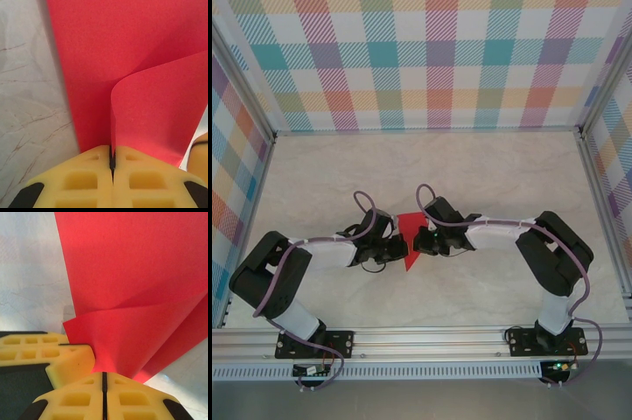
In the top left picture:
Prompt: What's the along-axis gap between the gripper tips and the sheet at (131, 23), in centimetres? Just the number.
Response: 2.5

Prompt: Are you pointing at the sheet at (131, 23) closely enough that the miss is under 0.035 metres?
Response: Nope

